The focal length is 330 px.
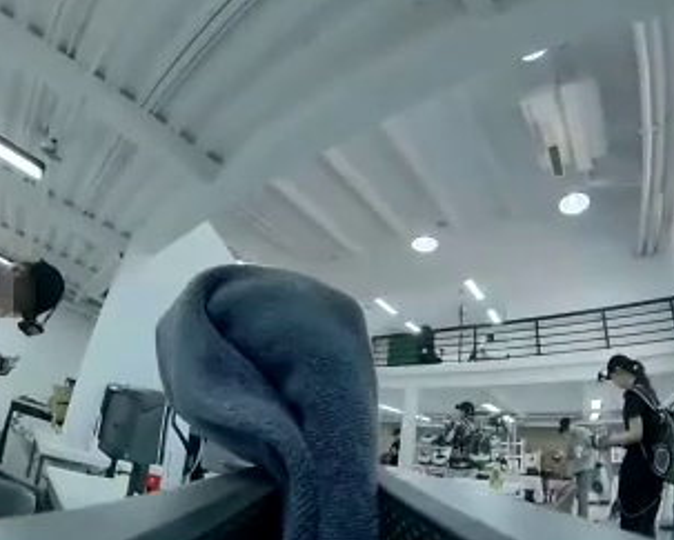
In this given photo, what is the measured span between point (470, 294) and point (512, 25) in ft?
21.363

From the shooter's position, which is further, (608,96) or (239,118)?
(608,96)

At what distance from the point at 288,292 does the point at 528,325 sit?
7034mm

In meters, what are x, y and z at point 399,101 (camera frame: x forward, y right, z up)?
(1.486, 0.288, 0.791)

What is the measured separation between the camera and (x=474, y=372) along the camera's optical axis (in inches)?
238.46

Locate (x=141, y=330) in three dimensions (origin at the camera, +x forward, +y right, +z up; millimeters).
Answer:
(3292, -2126, -620)

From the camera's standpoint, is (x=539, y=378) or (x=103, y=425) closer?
(x=103, y=425)

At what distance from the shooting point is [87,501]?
96.2cm

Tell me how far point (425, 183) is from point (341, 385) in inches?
267.33

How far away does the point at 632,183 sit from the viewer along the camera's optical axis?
4505 mm

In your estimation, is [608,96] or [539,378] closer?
[608,96]

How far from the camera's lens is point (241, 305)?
0.098 metres

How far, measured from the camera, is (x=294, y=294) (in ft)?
0.330

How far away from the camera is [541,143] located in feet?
14.391

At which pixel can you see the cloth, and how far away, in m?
(303, 414), 0.085 m

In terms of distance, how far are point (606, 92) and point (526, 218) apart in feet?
10.710

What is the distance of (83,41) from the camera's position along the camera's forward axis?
4.872 feet

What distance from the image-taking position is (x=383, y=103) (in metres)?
1.518
